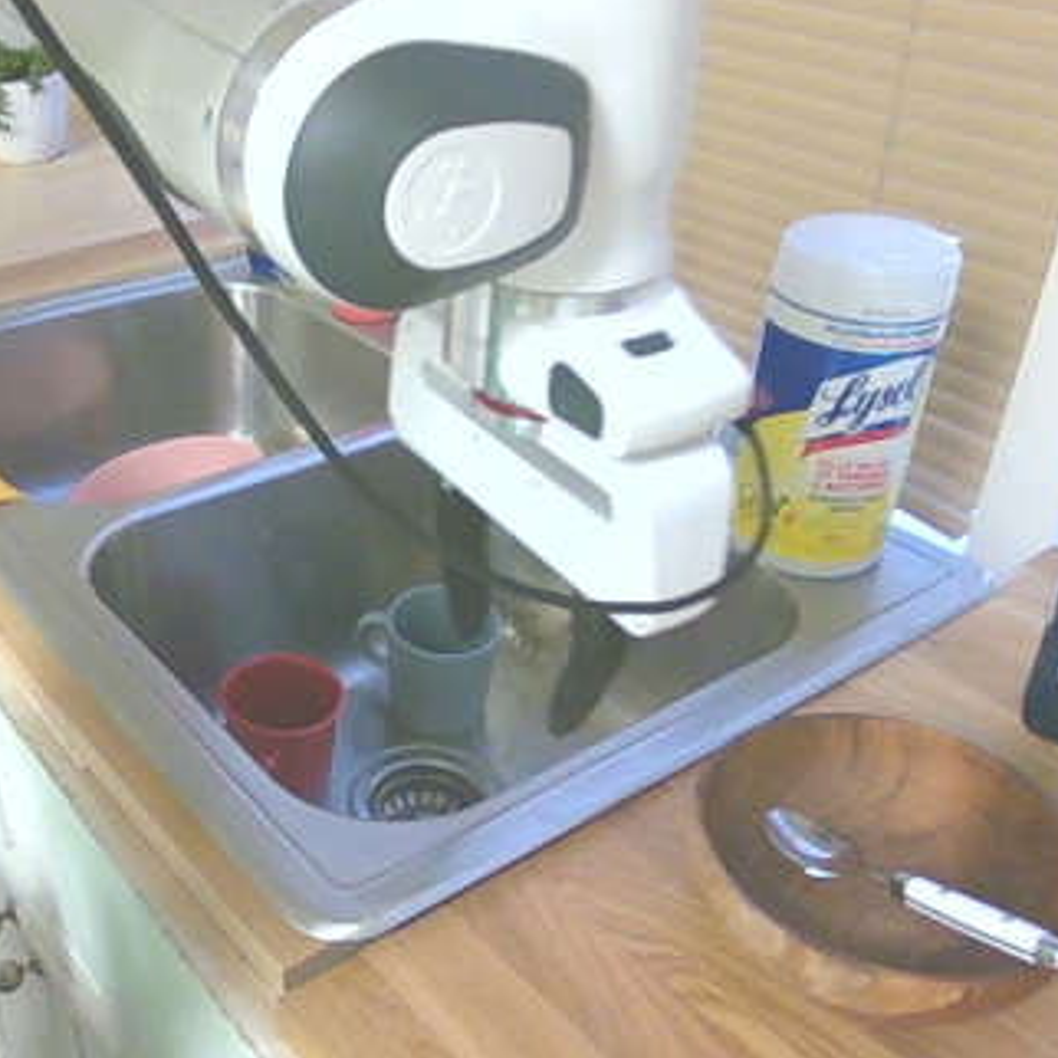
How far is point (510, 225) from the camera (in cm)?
41.0
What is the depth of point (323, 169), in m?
0.383
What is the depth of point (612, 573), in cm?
50.7
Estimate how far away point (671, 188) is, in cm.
46.2
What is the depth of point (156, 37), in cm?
44.6
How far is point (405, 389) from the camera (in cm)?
60.9
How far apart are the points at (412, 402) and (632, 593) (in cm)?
16.4
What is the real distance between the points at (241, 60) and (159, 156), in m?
0.068
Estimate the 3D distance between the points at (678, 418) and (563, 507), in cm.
7.9
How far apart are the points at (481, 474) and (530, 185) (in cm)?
18.1
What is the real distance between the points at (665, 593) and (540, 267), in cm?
12.7
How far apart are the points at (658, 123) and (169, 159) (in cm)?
17.0
